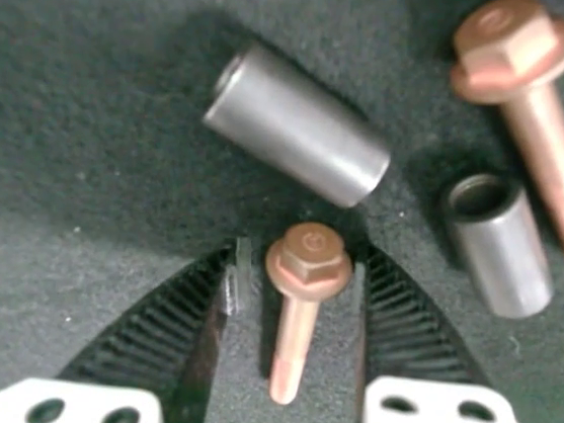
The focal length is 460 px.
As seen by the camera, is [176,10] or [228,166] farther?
[228,166]

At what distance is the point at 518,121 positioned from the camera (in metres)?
0.09

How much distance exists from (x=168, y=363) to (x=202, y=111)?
0.164ft

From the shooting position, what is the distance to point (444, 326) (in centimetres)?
9.5

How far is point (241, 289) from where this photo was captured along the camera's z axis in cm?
11.8

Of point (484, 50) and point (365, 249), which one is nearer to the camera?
point (484, 50)

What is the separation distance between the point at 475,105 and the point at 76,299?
0.11 metres

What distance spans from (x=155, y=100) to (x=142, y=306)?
44mm

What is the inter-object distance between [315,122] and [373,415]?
0.05 meters

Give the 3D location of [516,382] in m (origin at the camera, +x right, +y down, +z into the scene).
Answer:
(0.079, 0.057, 0.156)

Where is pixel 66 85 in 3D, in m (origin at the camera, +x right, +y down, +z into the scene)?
(-0.042, -0.025, 0.090)

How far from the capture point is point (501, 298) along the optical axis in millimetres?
107

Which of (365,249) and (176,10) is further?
(365,249)

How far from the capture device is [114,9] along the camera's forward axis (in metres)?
0.08

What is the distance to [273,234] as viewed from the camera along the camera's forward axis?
11.4cm

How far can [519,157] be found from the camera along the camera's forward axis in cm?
10.0

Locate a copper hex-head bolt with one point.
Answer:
[305,311]

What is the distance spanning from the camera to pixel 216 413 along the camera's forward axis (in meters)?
0.17
